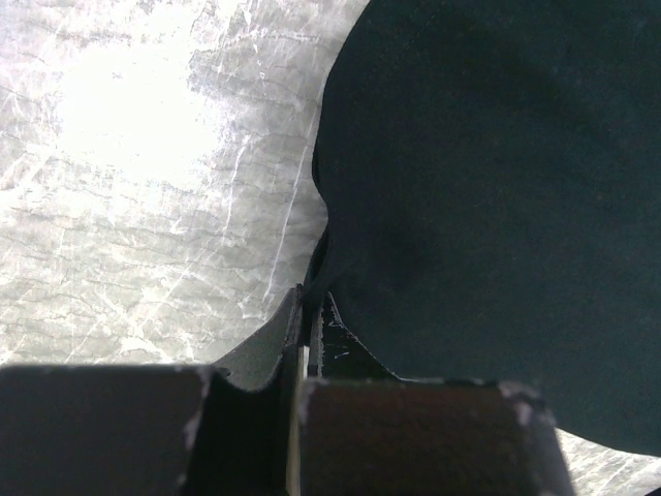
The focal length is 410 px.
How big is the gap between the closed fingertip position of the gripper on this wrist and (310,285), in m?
0.01

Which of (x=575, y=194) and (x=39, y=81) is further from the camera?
(x=575, y=194)

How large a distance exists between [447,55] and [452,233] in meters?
0.07

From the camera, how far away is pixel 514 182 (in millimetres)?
167

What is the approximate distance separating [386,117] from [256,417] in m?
0.12

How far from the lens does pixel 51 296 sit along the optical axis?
16.5 centimetres

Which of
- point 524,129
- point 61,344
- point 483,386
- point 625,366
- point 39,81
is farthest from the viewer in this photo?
point 625,366

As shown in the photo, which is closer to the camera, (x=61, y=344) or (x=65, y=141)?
(x=65, y=141)

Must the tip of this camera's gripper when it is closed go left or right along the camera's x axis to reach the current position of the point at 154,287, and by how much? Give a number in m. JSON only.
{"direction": "left", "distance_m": 0.068}

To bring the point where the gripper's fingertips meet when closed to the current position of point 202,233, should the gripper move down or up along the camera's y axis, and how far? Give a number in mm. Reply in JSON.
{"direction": "up", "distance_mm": 25}

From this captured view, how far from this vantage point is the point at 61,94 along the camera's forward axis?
13.1 cm

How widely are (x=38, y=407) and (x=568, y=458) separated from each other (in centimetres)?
33.3

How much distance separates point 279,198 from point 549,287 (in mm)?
140

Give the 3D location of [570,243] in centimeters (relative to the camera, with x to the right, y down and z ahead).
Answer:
(11.2, -0.3, 18.6)

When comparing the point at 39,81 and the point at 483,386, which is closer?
the point at 483,386

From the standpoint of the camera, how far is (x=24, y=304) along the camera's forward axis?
16.6cm

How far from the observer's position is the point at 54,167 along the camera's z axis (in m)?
0.14

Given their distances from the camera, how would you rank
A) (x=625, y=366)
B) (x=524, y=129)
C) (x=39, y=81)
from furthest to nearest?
(x=625, y=366), (x=524, y=129), (x=39, y=81)

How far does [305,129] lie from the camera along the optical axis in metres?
0.15

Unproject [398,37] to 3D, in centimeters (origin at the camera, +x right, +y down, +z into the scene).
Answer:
(2.3, -7.1, 13.5)

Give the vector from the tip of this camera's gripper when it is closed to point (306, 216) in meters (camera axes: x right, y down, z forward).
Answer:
(-0.003, -0.031, 0.013)

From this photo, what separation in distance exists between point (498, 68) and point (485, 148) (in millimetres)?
29

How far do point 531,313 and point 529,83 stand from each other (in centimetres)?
11.4

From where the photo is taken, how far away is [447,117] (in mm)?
150

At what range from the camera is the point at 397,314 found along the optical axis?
0.19 metres

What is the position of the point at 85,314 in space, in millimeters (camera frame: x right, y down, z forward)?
(-104, 27, 171)

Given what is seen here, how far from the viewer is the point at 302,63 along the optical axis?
135 millimetres
